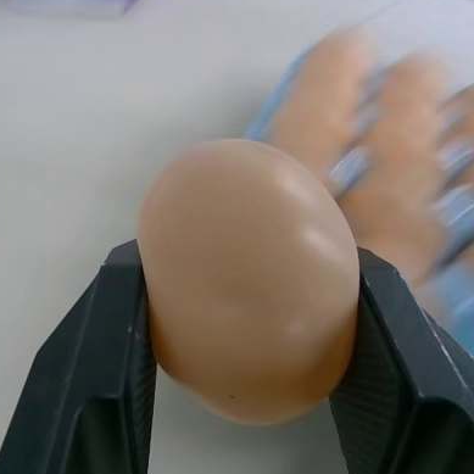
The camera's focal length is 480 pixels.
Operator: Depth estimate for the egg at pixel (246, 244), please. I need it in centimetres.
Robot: Roughly 7.1 cm.
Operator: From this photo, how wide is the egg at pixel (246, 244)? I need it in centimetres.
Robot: I'd estimate 3.3 cm.
